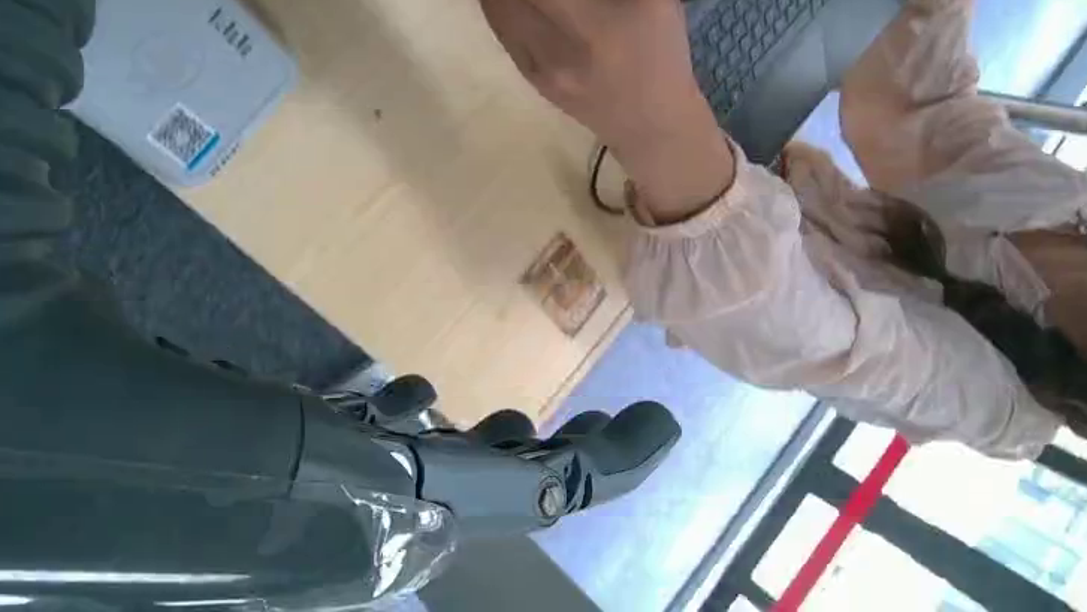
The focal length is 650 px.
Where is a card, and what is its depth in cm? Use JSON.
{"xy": [564, 283], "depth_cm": 52.5}
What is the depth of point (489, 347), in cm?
49.6
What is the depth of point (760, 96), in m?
0.574
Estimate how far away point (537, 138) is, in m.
0.456
